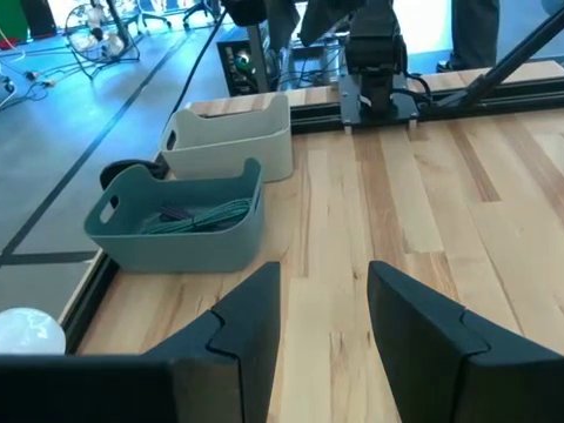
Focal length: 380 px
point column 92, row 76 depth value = 3.823 metres
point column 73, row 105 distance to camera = 3.327 metres
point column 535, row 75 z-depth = 0.668 metres
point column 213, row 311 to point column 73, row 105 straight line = 3.831 metres
